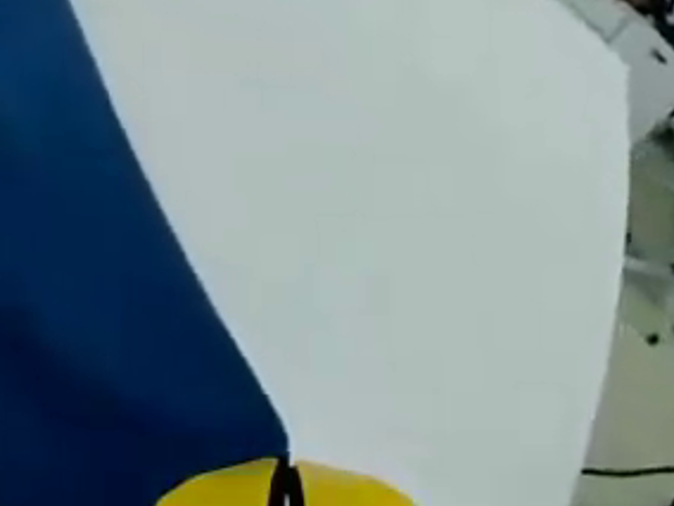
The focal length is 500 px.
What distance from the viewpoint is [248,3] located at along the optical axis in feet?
0.95

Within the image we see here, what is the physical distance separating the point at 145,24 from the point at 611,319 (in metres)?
0.32

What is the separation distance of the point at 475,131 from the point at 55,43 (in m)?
0.26

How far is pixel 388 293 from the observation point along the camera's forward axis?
20.6 cm

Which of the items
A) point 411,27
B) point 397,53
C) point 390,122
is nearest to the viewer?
point 390,122

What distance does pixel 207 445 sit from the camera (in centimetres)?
13.4

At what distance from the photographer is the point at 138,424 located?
13.0 cm

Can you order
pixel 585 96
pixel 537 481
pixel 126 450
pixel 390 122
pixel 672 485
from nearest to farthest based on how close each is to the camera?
pixel 126 450, pixel 537 481, pixel 390 122, pixel 585 96, pixel 672 485

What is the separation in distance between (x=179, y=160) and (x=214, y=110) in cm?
3.9

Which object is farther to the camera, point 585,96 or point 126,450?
point 585,96

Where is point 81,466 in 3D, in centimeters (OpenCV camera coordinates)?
(-6.9, 6.0, 11.7)

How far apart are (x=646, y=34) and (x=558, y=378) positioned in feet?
6.77

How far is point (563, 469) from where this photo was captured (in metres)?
0.20

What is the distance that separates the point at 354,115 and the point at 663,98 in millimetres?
2096

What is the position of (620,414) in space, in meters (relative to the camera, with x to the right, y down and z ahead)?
(0.989, 0.553, 1.480)

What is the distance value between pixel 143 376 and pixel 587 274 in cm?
26.3

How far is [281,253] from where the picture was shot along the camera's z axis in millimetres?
193

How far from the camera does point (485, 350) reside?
8.39 inches

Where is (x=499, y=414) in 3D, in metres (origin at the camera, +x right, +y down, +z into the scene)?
(0.069, 0.068, 0.197)

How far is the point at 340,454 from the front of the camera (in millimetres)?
158

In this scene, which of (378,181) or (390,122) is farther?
(390,122)

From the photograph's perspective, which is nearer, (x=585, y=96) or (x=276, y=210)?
(x=276, y=210)

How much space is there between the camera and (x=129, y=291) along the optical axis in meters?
0.15
